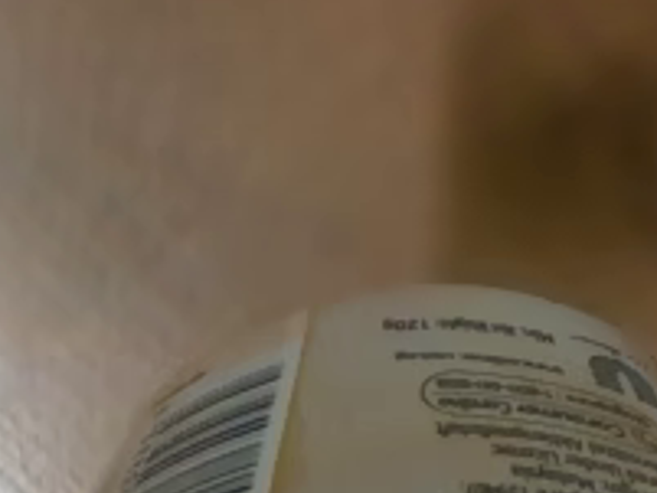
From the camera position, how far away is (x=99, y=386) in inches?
7.75

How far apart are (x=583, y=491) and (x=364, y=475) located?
0.047 ft

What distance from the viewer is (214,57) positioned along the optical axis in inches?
7.46

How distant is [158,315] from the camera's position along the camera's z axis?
7.70 inches

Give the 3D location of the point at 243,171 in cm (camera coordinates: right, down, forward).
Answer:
(-1.5, -1.3, 19.3)

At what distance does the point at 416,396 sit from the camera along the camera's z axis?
0.08 m

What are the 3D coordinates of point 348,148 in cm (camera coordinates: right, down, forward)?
(0.4, -1.7, 19.3)

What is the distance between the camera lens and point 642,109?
0.20m

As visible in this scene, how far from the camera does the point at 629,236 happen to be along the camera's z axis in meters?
0.20

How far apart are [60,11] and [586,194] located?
98 millimetres

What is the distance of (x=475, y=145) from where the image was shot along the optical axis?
19.4 centimetres

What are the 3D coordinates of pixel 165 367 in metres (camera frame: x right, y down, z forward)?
(-0.029, 0.022, 0.197)

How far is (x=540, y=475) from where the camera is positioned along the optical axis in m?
0.07

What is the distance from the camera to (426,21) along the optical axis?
19.0 centimetres

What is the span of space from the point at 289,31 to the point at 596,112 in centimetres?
5.8

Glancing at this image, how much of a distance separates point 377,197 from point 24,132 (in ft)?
0.20

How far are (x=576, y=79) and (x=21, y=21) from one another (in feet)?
0.32

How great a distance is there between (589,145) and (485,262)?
0.095 ft
